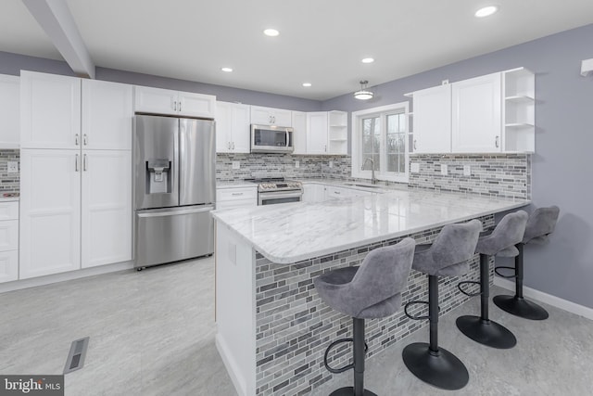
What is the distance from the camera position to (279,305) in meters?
1.56

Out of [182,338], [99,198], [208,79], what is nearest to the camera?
[182,338]

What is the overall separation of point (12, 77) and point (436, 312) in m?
4.52

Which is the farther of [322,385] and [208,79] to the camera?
[208,79]

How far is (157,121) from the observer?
11.3 feet

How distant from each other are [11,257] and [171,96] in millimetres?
2365

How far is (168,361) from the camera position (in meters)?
1.93

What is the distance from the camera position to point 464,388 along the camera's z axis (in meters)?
1.71

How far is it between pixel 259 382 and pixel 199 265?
94.4 inches

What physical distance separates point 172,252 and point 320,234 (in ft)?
8.91

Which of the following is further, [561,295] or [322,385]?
[561,295]

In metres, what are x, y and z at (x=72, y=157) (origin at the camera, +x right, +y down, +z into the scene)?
(-2.39, -0.43, 3.13)

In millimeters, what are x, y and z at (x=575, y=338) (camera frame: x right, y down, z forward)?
(2091, 1047, 2195)

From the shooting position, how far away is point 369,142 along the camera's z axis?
4926 millimetres

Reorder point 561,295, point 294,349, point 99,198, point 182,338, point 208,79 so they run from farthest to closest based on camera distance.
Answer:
point 208,79
point 99,198
point 561,295
point 182,338
point 294,349

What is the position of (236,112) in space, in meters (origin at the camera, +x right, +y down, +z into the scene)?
(-0.92, -1.31, 4.51)

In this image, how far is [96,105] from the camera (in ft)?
10.6

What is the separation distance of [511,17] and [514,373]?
2629mm

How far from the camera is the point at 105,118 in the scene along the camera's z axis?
3279 mm

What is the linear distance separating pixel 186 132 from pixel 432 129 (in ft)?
9.50

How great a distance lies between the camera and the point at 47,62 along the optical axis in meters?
3.42

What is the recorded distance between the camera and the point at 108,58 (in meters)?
3.41

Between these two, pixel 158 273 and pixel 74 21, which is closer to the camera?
pixel 74 21
